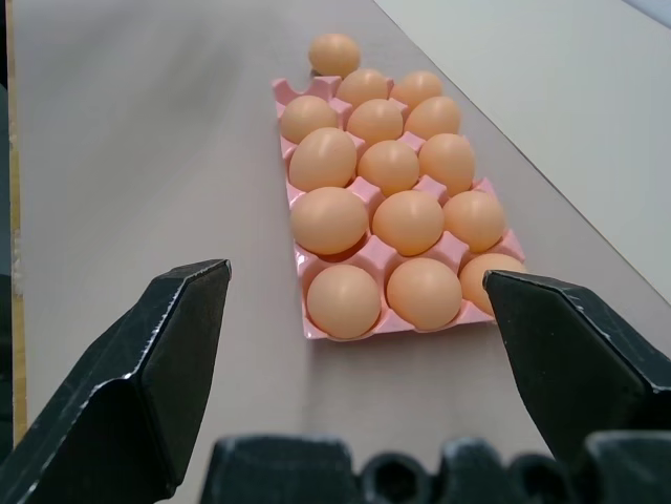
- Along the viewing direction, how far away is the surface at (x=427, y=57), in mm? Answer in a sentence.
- The estimated depth of the surface at (x=427, y=57) from the camera is 452 millimeters.
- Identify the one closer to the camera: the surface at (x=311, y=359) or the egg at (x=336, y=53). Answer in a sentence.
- Measured from the camera, the closer of the surface at (x=311, y=359) and the egg at (x=336, y=53) is the surface at (x=311, y=359).
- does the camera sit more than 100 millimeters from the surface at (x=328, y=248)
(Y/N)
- Y
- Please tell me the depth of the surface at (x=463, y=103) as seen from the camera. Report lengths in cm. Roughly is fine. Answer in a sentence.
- The surface at (x=463, y=103) appears at a camera distance of 40 centimeters.
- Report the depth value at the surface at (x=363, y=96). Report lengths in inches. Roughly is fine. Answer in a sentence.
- In camera coordinates, the surface at (x=363, y=96) has a depth of 13 inches.
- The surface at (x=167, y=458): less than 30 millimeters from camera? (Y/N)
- N
